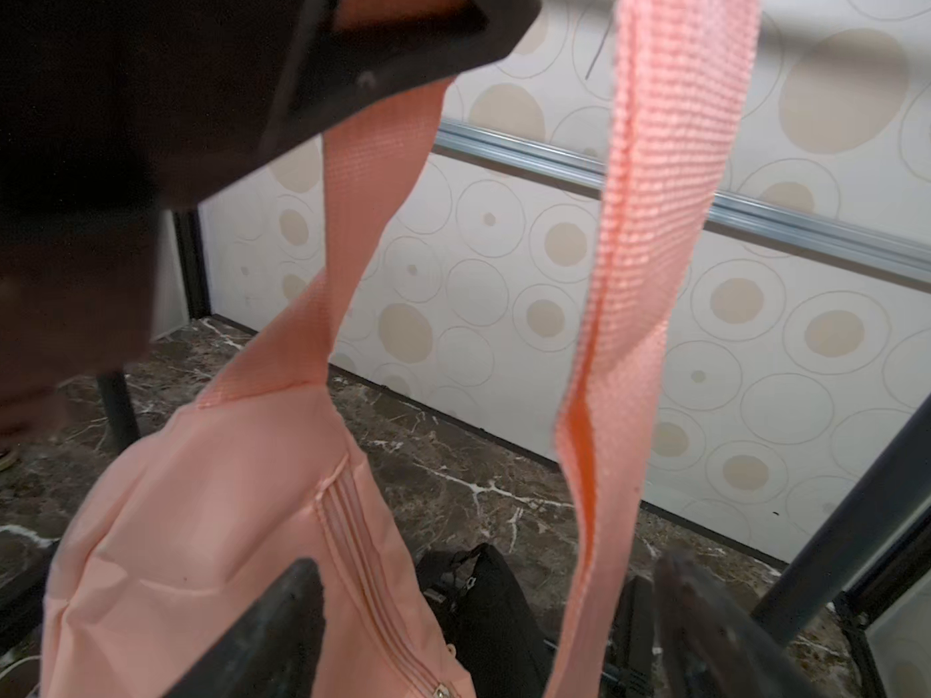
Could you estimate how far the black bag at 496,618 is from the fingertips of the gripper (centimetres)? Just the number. 35.5
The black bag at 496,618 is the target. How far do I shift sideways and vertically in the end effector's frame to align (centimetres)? right: 0.5 and down: 30.5
